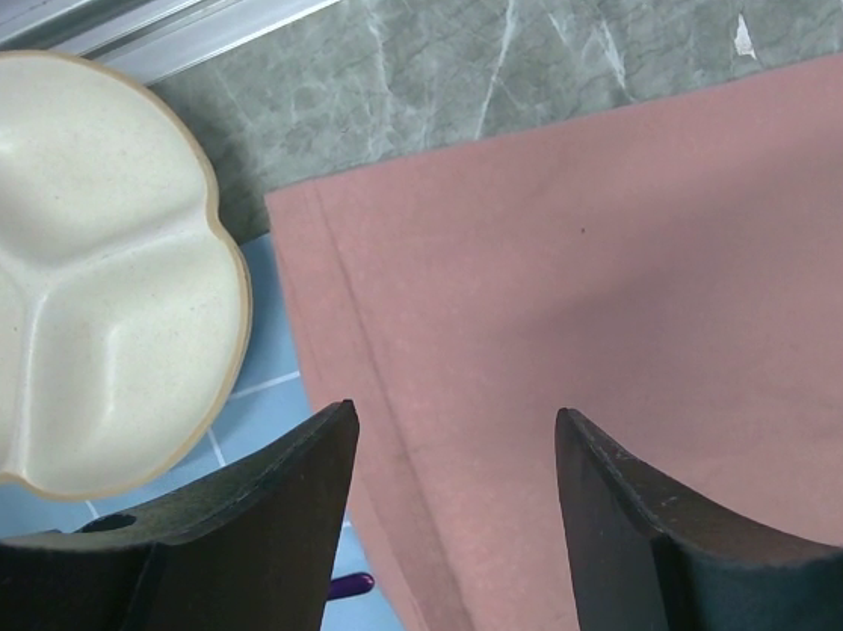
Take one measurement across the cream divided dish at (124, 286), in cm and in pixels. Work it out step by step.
Real size: about 19.2 cm
Edges: (123, 77), (123, 489)
Size in the image = 489 - 77 = 412 px
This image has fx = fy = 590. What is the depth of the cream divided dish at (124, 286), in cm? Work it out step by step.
Distance from the camera = focal length * real size / size in the image = 590 * 19.2 / 412 = 27.5 cm
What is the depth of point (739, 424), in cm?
28.6
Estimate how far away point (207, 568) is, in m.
0.07
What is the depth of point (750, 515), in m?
0.29
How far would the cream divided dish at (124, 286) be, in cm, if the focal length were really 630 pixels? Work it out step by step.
Distance from the camera = focal length * real size / size in the image = 630 * 19.2 / 412 = 29.4 cm
